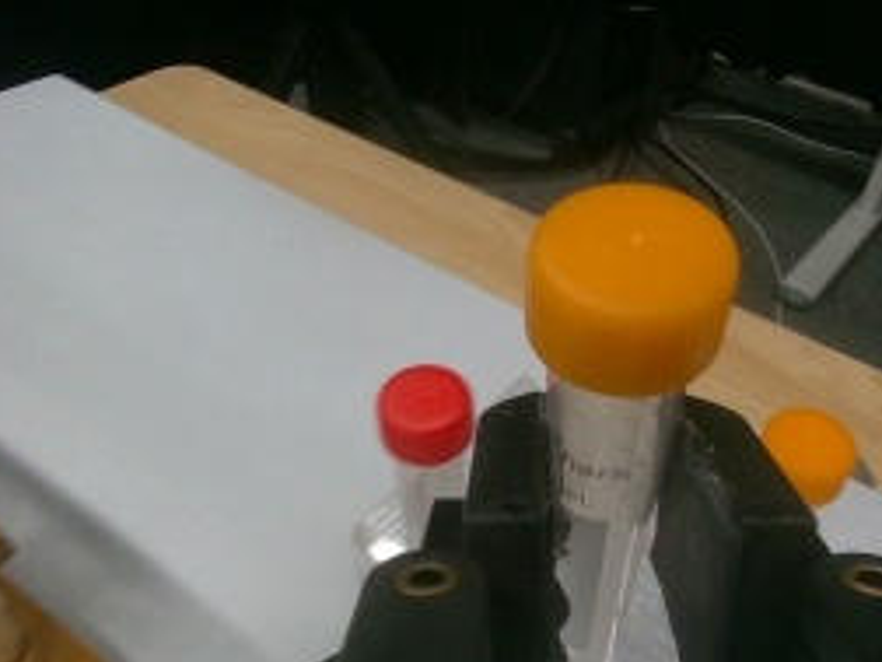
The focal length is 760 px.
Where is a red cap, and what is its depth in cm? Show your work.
Position in the image: (425, 418)
Edges: (425, 366), (425, 464)
Span in pixels = 464 − 366 = 98 px
Physical span ≈ 2.1 cm
Distance = focal length × physical span ÷ span in pixels = 760 × 2.1 ÷ 98 = 16.3 cm
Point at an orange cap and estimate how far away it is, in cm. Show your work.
Position in the image: (631, 278)
Edges: (623, 395), (639, 185)
Span in pixels = √((639 − 623)² + (395 − 185)²) = 211 px
Physical span ≈ 1.8 cm
Distance = focal length × physical span ÷ span in pixels = 760 × 1.8 ÷ 211 = 6.5 cm
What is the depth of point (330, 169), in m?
0.493
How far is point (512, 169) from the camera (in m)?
1.636
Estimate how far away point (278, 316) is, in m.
0.366
